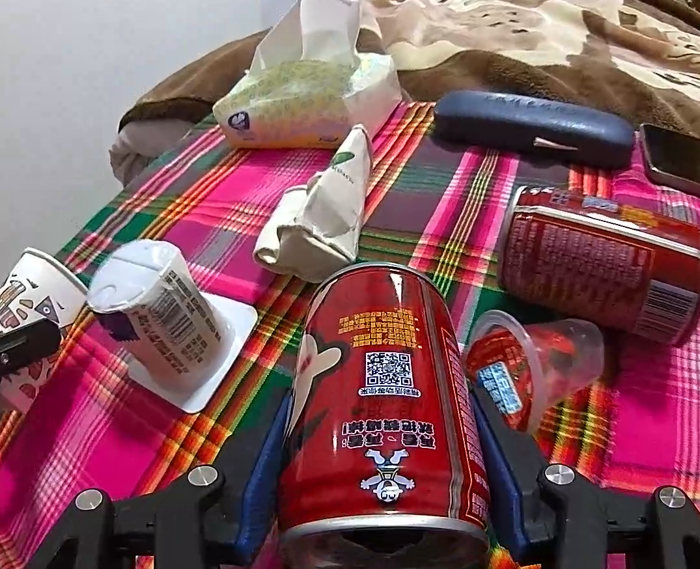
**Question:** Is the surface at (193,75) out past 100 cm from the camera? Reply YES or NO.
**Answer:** NO.

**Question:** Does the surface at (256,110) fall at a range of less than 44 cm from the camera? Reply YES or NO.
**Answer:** YES.

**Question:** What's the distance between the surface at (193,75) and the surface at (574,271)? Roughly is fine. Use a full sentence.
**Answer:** The surface at (574,271) lies at a distance from the surface at (193,75) of about 67 cm.

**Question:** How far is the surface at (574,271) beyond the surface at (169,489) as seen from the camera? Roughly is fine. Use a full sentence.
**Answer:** From the camera, the surface at (574,271) is more distant than the surface at (169,489) by 6 cm.

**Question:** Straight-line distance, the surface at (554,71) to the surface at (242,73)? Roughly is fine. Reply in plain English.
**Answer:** Straight-line distance, the surface at (554,71) to the surface at (242,73): 43 cm.

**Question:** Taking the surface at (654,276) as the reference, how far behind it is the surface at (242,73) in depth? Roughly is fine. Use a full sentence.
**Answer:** Measured from the camera, the surface at (242,73) sits behind the surface at (654,276) by 42 cm.

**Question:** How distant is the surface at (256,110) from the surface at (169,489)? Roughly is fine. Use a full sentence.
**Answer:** From the surface at (169,489) to the surface at (256,110) it is 29 cm.

